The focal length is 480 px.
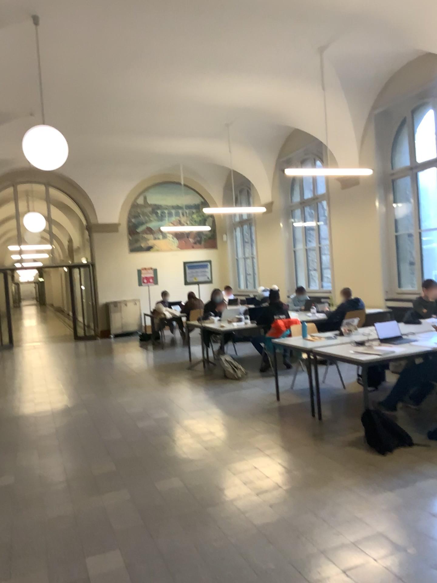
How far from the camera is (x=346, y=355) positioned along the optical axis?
14.5 ft

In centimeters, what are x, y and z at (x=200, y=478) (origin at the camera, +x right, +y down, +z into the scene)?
(-13, 144, 361)

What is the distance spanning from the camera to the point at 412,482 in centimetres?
331

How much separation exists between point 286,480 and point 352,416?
155cm

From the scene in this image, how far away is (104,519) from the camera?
3111mm

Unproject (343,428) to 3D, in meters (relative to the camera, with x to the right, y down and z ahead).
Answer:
(1.17, 1.32, 4.47)

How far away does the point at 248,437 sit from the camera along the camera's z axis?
437 cm

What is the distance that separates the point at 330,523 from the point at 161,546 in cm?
100

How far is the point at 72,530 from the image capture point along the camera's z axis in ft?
9.84

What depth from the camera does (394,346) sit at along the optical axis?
14.8 feet

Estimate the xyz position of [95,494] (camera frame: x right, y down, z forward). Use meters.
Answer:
(-0.88, 1.51, 3.48)

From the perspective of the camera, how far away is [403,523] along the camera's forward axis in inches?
111

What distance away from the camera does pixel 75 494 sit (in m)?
3.50

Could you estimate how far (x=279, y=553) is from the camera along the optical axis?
262cm
